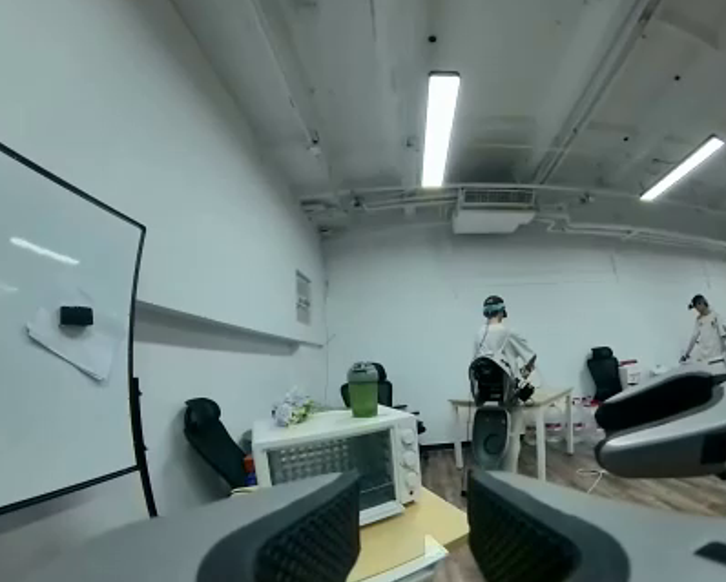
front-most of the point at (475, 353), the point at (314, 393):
The point at (475, 353).
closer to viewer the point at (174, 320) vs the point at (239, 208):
The point at (174, 320).
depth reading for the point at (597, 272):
11 feet.
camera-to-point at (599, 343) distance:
10 feet.
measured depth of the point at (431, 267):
12 feet.
